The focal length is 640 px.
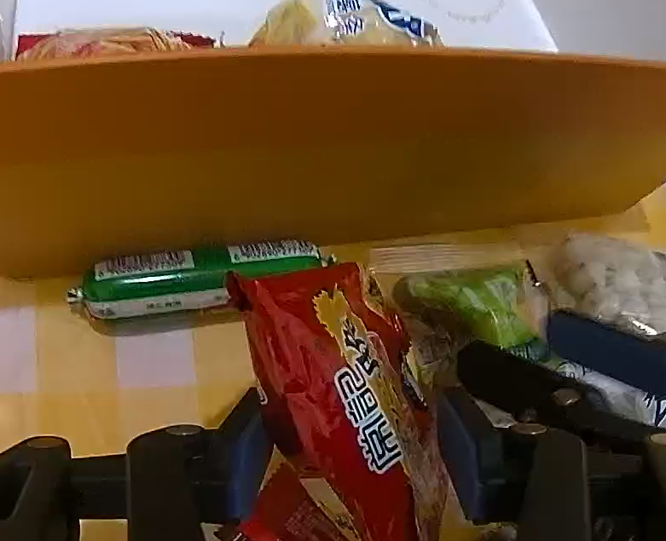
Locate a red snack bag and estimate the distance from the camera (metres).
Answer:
[353, 399], 0.132 metres

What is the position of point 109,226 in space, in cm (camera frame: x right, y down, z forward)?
(-7.0, -1.4, 19.1)

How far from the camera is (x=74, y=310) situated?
0.217 metres

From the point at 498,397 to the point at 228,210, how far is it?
0.101 metres

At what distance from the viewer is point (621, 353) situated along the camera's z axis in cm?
19.2

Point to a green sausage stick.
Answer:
[191,279]

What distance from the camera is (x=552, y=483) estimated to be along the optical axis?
0.083 metres

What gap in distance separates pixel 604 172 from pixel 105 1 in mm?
240

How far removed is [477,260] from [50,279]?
0.173 metres

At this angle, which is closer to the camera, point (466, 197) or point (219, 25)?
point (466, 197)

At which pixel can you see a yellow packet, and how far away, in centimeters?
[345, 20], 21.7 centimeters

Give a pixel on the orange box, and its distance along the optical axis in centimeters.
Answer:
(328,144), 17.7 centimeters

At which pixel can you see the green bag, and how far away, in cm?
[473,296], 21.2 cm

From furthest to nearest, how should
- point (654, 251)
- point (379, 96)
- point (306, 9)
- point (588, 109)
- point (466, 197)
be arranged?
point (654, 251) > point (466, 197) > point (306, 9) > point (588, 109) > point (379, 96)

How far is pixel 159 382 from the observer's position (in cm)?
21.6

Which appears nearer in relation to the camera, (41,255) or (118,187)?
(118,187)

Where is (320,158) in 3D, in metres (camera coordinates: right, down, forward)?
(-0.004, -0.033, 0.184)

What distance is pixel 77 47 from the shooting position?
7.80 inches

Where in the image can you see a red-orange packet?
(96, 42)

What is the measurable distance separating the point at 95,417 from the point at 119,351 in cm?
2.6

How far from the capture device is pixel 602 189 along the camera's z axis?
26.3 centimetres

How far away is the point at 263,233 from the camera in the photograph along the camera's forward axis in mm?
225

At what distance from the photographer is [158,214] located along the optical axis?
192mm
